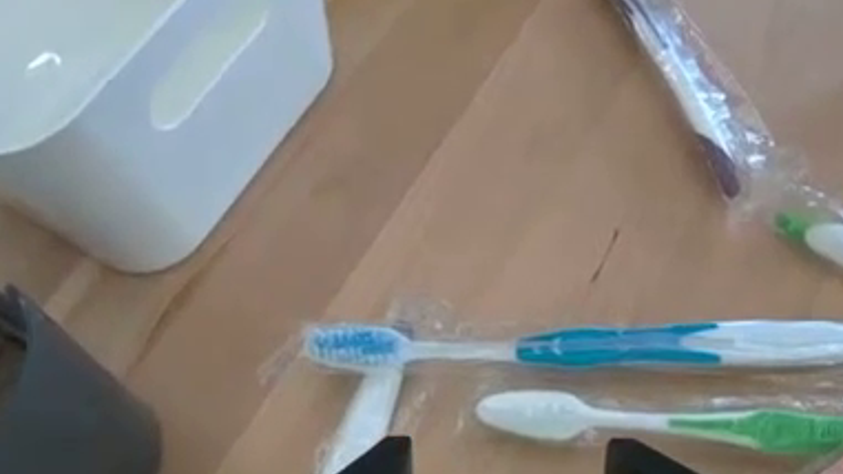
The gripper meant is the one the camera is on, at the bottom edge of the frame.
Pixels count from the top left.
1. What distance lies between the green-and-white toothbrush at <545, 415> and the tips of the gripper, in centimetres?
approximately 10.0 cm
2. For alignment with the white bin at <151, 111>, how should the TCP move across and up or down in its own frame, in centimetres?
9.6 cm to the left and 4.8 cm up
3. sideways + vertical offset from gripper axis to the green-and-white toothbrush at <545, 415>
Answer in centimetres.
2.0 cm to the right and 3.5 cm down
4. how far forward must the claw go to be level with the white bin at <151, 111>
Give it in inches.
approximately 4.9 in
